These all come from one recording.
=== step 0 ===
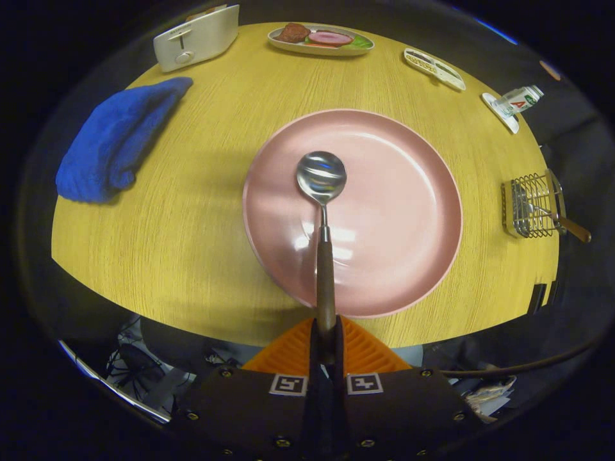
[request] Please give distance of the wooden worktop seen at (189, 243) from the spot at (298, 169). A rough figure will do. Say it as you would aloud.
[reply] Twelve centimetres.
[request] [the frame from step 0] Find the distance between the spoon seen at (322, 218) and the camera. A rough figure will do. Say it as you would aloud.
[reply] Sixteen centimetres.
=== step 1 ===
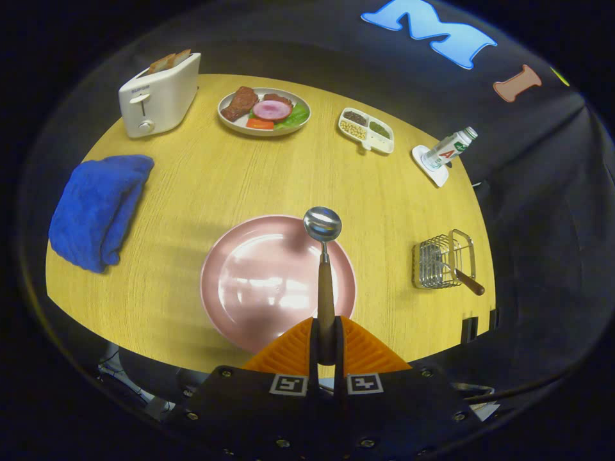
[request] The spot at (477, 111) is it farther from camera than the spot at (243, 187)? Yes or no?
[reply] Yes.
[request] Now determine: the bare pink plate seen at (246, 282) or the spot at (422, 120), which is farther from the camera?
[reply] The spot at (422, 120).
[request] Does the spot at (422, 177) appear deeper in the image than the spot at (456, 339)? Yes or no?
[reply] Yes.
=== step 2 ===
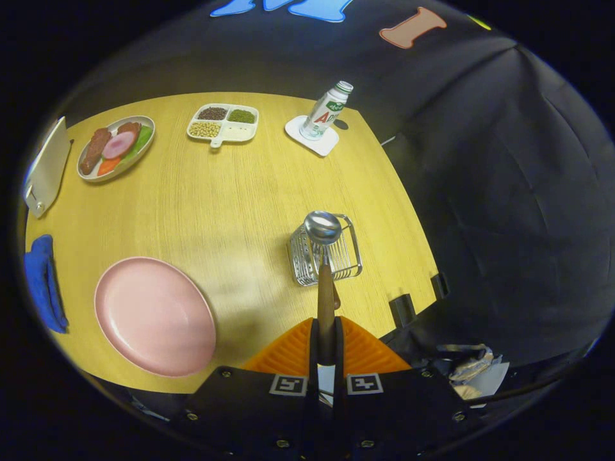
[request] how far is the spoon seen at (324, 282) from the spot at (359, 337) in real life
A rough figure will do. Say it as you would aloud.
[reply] Six centimetres.
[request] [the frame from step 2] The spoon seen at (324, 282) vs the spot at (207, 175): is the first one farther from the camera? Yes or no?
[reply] No.
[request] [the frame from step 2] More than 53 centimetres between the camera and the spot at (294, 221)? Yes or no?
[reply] No.
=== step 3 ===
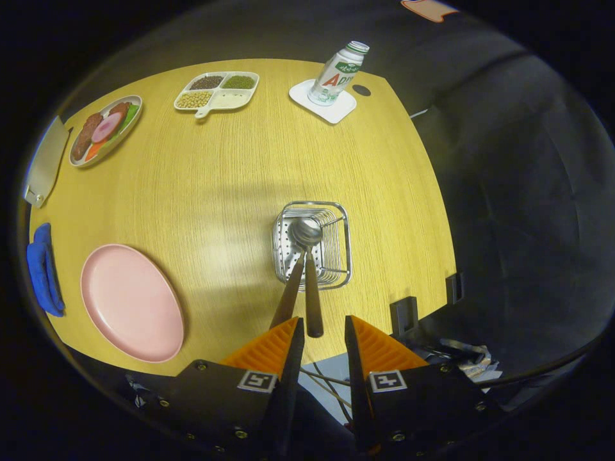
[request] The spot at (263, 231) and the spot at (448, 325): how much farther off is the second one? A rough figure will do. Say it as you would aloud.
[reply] Forty-four centimetres.
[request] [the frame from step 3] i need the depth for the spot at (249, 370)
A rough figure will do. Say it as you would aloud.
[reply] Seven centimetres.
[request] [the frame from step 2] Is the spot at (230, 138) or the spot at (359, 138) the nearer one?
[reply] The spot at (230, 138).
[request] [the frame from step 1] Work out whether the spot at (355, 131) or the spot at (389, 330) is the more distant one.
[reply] The spot at (355, 131).
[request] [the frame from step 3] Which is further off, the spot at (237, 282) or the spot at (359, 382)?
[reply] The spot at (237, 282).
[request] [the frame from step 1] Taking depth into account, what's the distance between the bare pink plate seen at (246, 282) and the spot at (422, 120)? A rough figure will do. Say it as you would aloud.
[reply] Eighty centimetres.
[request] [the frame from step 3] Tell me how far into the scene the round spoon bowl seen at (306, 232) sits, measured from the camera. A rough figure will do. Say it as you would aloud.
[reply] Twenty-nine centimetres.
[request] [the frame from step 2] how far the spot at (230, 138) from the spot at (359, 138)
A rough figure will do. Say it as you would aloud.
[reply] Forty-two centimetres.
